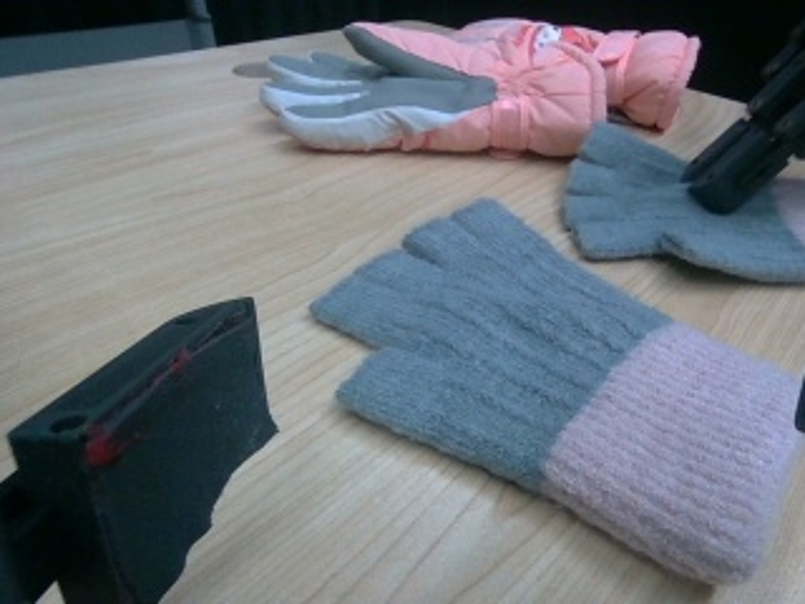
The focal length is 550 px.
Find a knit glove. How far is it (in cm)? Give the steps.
Position in the image: (529, 371)
Edge pixels: (355, 272), (782, 485)
Size in pixels = √((782 − 355)² + (485 − 272)²) = 477 px
Real size ≈ 15.3 cm
Distance from the camera = focal length × real size / size in pixels = 550 × 15.3 / 477 = 17.6 cm
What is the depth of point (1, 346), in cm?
17.7
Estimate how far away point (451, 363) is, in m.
0.174
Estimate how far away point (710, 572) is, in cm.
12.0
